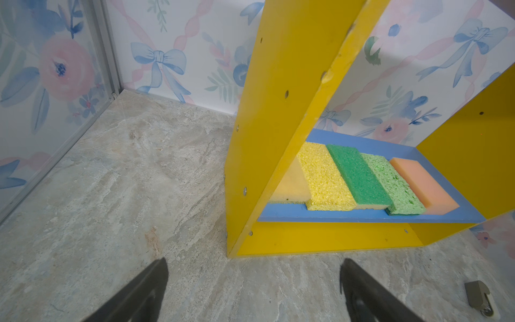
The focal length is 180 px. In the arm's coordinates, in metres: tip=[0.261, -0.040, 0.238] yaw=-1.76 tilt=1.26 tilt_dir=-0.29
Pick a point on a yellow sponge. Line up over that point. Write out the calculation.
Yellow sponge: pixel (331, 196)
Going straight down, the gripper lands: below the image
Gap right in the image: about 0.138 m
Gap up in the image: about 0.118 m
Image right, in the arm's axes = (cos(yaw), sin(yaw)) = (cos(-1.76), sin(-1.76)) = (-0.188, -0.982)
Image up, in the arm's axes = (-sin(yaw), cos(yaw)) = (0.982, -0.188)
Move = gap right * image right + gap up * image up = 0.138 * (-0.188, -0.982) + 0.118 * (0.982, -0.188) = (0.090, -0.158) m
Target = tip + move = (0.261, -0.040) + (0.090, -0.158) = (0.351, -0.198) m
Length of the move = sqrt(0.090^2 + (-0.158)^2) = 0.182 m
Lined up before moving (within 0.02 m)? 0.182 >= 0.02, so no
